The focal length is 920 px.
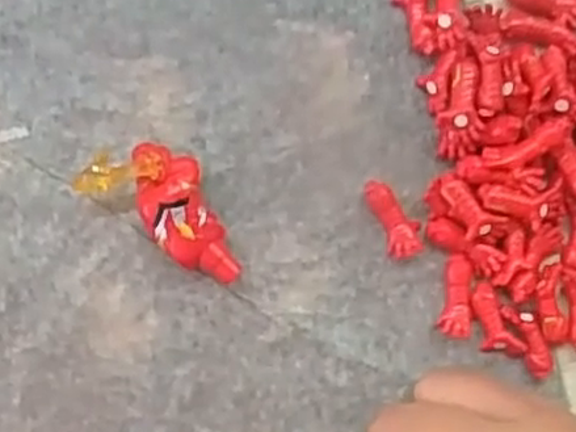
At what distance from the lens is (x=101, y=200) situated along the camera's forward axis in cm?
25.4

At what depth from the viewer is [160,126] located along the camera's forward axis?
0.25 meters

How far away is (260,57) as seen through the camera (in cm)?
25.6

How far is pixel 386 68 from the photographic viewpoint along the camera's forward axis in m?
0.26

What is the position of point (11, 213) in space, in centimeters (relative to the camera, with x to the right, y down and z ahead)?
(-7.5, 0.0, 25.2)

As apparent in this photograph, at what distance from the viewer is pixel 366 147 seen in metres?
0.26

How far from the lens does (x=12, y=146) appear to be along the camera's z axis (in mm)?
252

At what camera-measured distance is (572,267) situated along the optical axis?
0.832 feet

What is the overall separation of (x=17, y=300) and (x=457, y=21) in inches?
5.52

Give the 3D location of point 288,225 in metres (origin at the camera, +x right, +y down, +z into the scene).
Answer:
(0.000, 0.003, 0.257)

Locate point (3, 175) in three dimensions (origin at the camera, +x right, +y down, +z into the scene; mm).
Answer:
(-76, -11, 252)

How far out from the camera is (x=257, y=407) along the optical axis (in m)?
0.26

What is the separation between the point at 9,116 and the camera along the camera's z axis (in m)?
0.25
